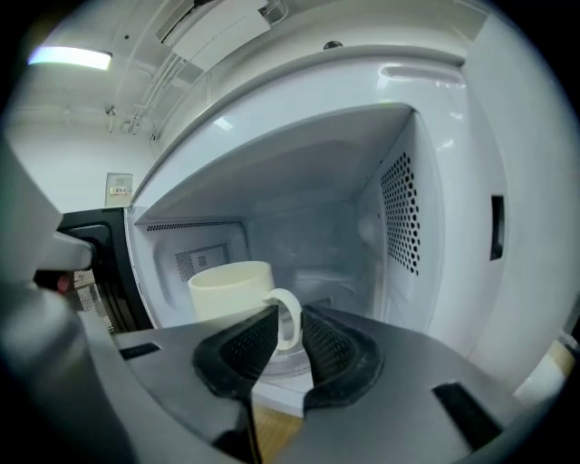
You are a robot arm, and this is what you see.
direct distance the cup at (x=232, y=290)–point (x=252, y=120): 4.3in.
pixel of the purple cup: Purple cup not visible.
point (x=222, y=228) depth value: 12.4in.
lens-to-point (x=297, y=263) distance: 13.4in.
